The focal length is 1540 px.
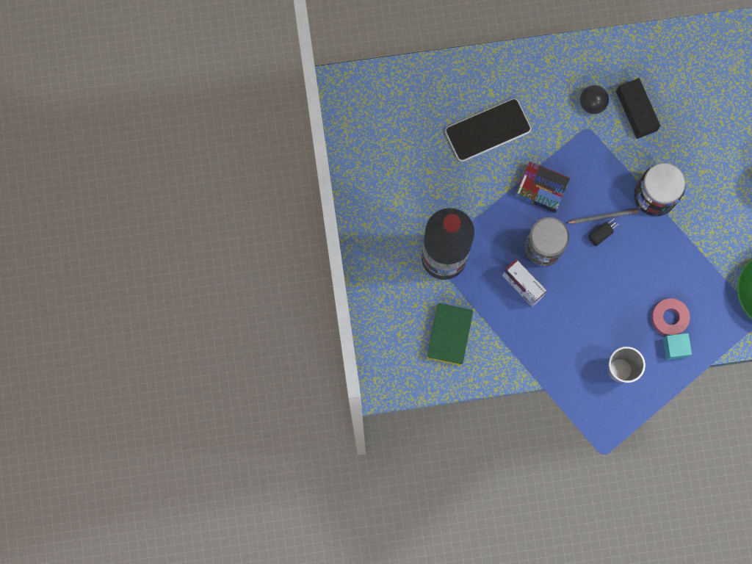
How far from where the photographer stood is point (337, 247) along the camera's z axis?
2546 millimetres

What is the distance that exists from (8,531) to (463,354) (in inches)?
57.21

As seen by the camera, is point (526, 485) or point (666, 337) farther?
point (526, 485)

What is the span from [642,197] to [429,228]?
45.8 centimetres

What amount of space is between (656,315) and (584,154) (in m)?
0.35

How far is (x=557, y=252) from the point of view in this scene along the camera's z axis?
9.431 feet

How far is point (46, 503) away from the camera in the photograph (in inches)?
149.62

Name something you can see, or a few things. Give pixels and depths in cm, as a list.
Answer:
- can (546, 241): 287.7 cm
- charger (601, 233): 296.2 cm

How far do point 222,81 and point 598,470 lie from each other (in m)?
1.38

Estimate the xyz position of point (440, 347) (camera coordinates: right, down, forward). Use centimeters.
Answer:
(12.3, 12.5, 292.8)

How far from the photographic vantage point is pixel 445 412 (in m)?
3.84

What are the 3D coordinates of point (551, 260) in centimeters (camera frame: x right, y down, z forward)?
(33.3, -4.1, 292.1)

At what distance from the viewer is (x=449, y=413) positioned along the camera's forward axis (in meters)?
3.84

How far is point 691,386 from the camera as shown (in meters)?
3.85

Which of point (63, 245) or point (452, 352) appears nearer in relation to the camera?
point (452, 352)

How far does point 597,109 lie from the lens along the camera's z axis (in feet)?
9.83

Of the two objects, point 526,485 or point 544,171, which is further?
point 526,485

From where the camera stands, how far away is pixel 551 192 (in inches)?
117.25
